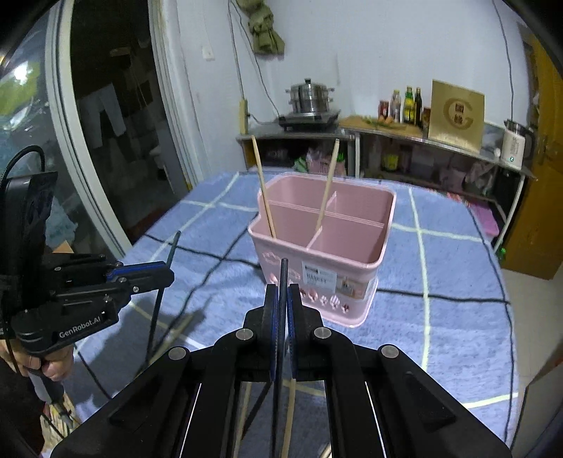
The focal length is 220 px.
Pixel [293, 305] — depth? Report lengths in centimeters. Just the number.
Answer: 9.9
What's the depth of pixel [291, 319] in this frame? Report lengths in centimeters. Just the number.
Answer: 9.0
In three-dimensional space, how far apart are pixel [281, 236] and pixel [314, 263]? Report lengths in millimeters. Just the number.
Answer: 79
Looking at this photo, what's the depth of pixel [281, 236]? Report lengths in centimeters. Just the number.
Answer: 27.6
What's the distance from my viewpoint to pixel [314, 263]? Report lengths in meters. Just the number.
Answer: 0.208
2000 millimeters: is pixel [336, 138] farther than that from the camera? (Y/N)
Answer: N.
